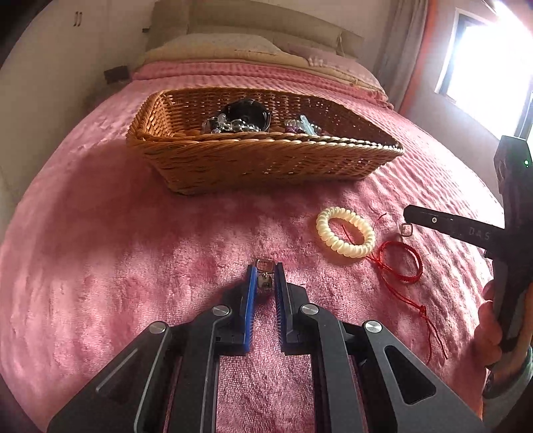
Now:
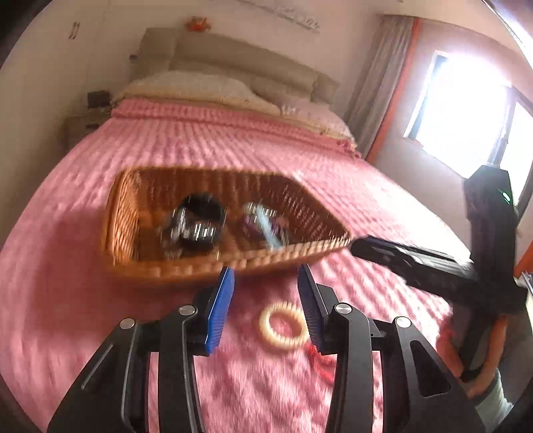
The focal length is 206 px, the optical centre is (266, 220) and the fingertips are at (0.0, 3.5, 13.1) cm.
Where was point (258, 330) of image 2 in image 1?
[315, 235]
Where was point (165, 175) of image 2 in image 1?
[199, 95]
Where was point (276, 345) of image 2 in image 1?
[338, 251]
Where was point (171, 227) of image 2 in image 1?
[212, 126]
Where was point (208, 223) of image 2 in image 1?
[251, 122]
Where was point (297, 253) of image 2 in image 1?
[353, 144]
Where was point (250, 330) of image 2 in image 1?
[306, 234]
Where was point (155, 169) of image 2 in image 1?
[189, 89]
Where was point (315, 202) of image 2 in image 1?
[360, 118]
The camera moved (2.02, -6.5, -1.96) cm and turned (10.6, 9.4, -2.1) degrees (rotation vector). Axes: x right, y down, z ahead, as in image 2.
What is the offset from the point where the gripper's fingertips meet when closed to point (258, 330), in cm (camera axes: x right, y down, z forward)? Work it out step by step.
Match in image 1: (315, 235)
Lens distortion: too large to triangulate
Depth by eye ≈ 18.0 cm
Right of the camera ≈ -0.8 cm
Down from the camera ≈ 10.8 cm
From the fingertips = (right, down, depth) − fingertips = (-0.8, 10.8, 18.0) − (0.0, 3.5, 13.1) = (-0.8, 7.3, 4.9) cm
Is that point where the fingertips would close? no
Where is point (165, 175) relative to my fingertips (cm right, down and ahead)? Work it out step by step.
Match in image 1: (199, 95)
Lens distortion: too large to triangulate
Depth by eye ≈ 25.7 cm
Right of the camera ≈ -14.1 cm
Down from the camera ≈ -6.3 cm
From the fingertips = (right, down, depth) − fingertips = (-14.1, -6.3, 25.7) − (0.0, 3.5, 13.1) = (-14.1, -9.8, 12.6) cm
Is that point where the fingertips would close? no
